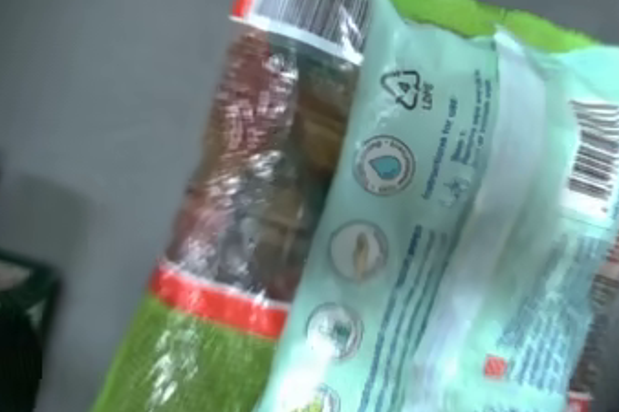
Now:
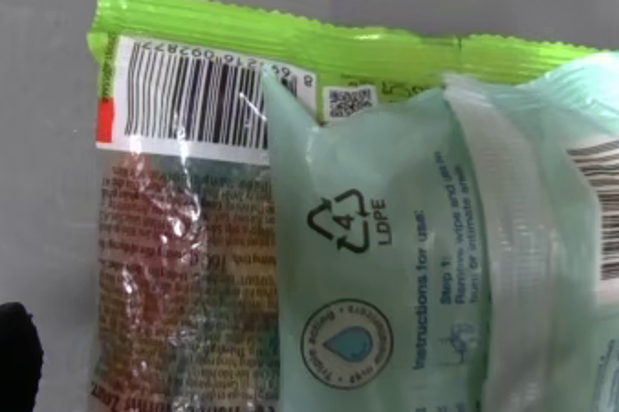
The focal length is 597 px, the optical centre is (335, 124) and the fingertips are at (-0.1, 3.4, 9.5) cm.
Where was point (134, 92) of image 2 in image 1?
out of view
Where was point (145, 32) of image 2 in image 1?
out of view
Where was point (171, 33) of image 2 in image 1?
out of view
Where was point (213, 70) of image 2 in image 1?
out of view
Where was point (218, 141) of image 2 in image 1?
[321, 35]
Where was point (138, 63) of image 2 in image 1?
out of view
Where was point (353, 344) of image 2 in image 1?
[387, 166]
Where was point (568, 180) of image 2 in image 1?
[563, 116]
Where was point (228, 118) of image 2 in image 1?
[332, 20]
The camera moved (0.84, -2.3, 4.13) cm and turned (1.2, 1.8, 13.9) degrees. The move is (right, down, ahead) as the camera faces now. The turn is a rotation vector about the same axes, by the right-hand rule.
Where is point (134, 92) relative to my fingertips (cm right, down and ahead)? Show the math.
In image 1: out of view, so can't triangulate
Depth by eye: about 11.6 cm
Right of the camera = (x - centre x) * depth / focal length = (134 - 335) * 11.6 / 597 = -3.9 cm
Down from the camera = (y - centre y) * depth / focal length = (92 - 124) * 11.6 / 597 = -0.6 cm
From the fingertips = (right, down, depth) - fingertips = (-3.9, -0.6, 11.6) - (-0.1, 3.4, 9.5) = (-3.8, -4.0, 2.1) cm
Between the fingers? no
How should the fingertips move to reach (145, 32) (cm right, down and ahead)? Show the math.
In image 1: out of view, so can't triangulate
Depth by eye: about 12.1 cm
Right of the camera = (x - centre x) * depth / focal length = (145 - 335) * 12.1 / 597 = -3.9 cm
Down from the camera = (y - centre y) * depth / focal length = (32 - 124) * 12.1 / 597 = -1.9 cm
From the fingertips = (right, down, depth) - fingertips = (-3.9, -1.9, 12.1) - (-0.1, 3.4, 9.5) = (-3.8, -5.3, 2.6) cm
Between the fingers? no
